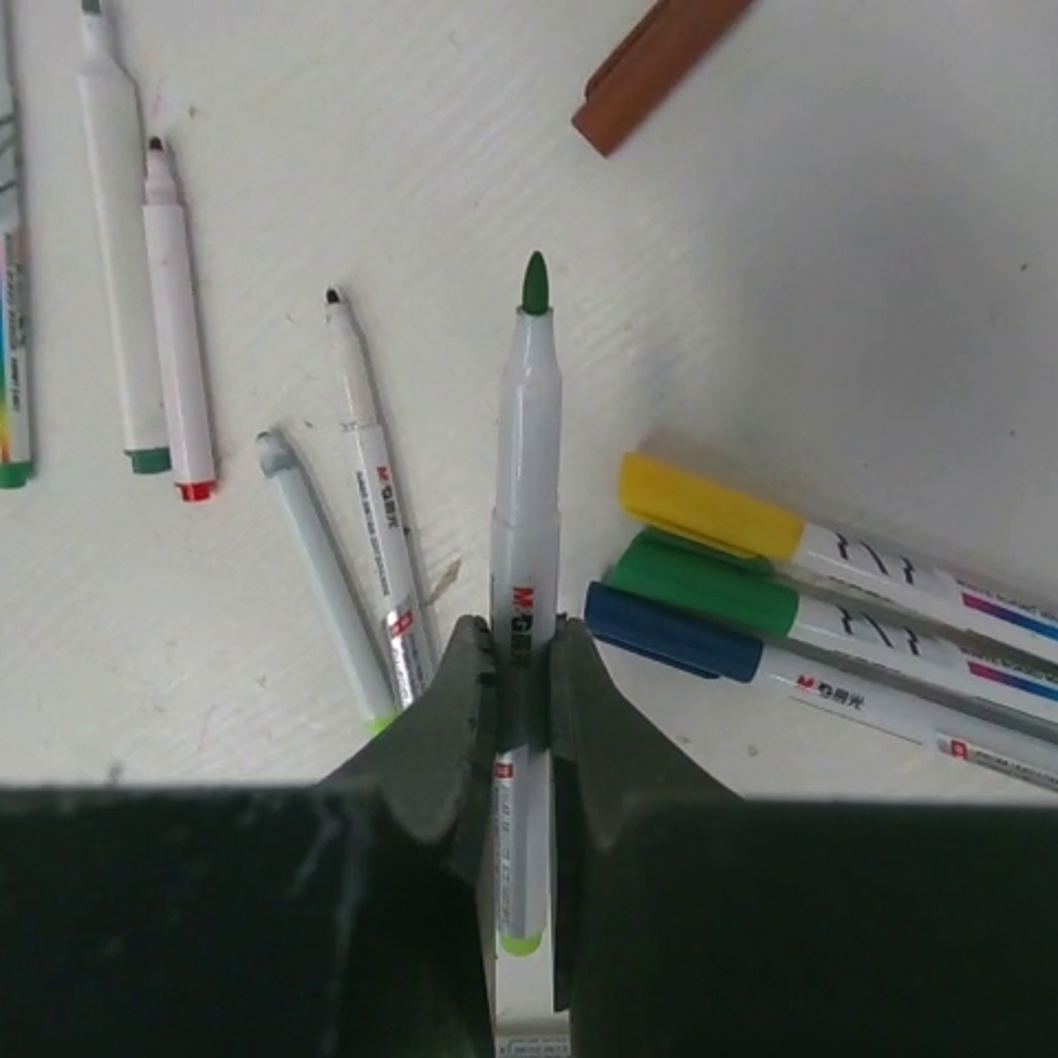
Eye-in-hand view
Q1. So how long's the yellow cap located at column 688, row 505? Use cm. No need to be exact. Return JSON.
A1. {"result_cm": 4}

Q2. How long is the blue cap located at column 693, row 644 please? Use cm. No need to be exact. Return JSON.
A2. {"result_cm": 4}

Q3. Across, is the yellow cap located at column 688, row 505 bigger than 3 centimeters? Return JSON.
A3. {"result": false}

Q4. how big is the green cap located at column 682, row 574 lengthwise
Use cm. No need to be exact. Return JSON.
A4. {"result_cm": 4}

